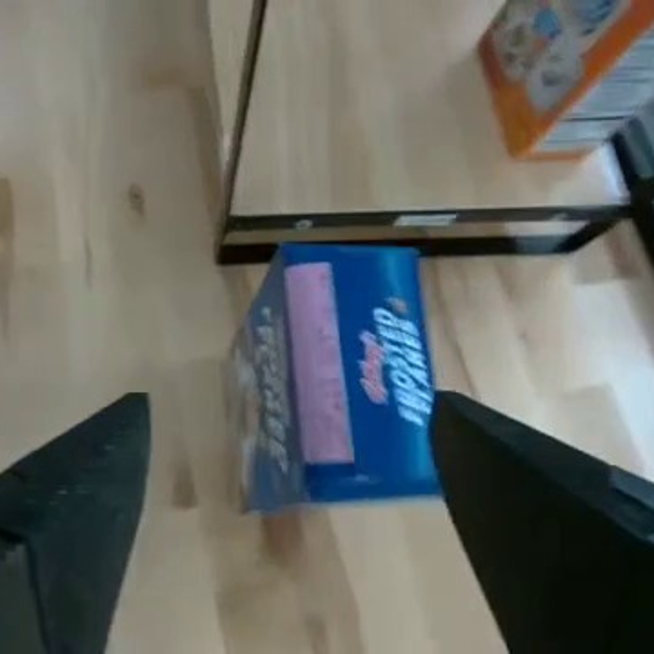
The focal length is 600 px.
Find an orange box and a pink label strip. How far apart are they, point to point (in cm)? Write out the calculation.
Orange box: at (582, 55), depth ≈ 23.7 cm
Pink label strip: at (318, 371), depth ≈ 15.8 cm
Difference in the image plane ≈ 16.6 cm
Depth difference = 23.7 − 15.8 = 7.9 cm
Straight-line distance = √(difference in the image plane² + depth difference²) = √(16.6² + 7.9²) = 18.4 cm
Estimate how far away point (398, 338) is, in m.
0.163
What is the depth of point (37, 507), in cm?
6.5
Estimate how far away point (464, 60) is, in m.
0.307
